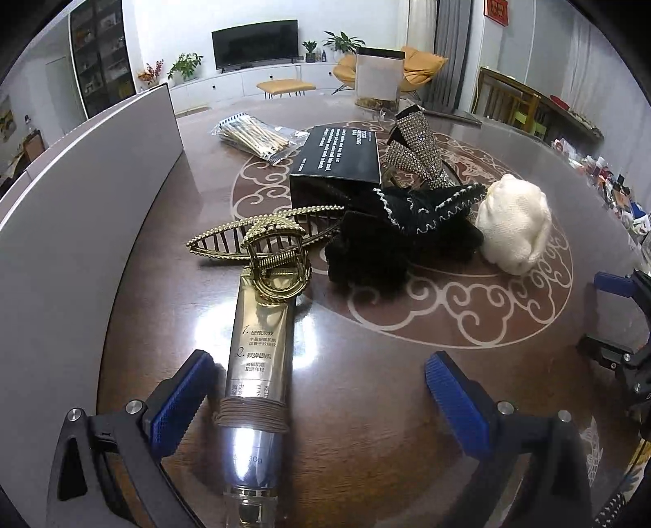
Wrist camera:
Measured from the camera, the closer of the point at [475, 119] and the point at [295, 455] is the point at [295, 455].
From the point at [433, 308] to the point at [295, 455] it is one hundred nine millimetres.
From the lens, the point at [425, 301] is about one hundred forty millimetres away.
